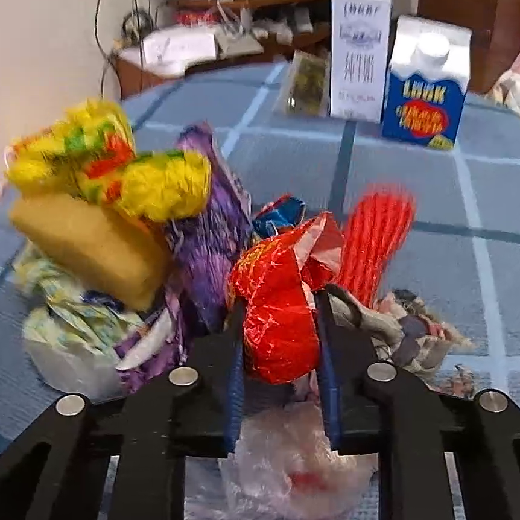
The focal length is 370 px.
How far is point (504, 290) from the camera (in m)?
0.20
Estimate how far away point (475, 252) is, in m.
0.23
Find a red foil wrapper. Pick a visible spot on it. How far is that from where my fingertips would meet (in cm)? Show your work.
Where the fingertips would meet: pixel (278, 315), depth ≈ 12.9 cm
Red foil wrapper: pixel (279, 274), depth ≈ 11.0 cm
Ahead = object depth − fingertip depth = 11.0 − 12.9 = -1.9 cm
Right of the fingertips ≈ 0.0 cm
Down from the fingertips ≈ -1.8 cm
Distance = √(ahead² + right² + down²) = √((-1.9)² + 0.0² + (-1.8)²) = 2.6 cm
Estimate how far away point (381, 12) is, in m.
0.29
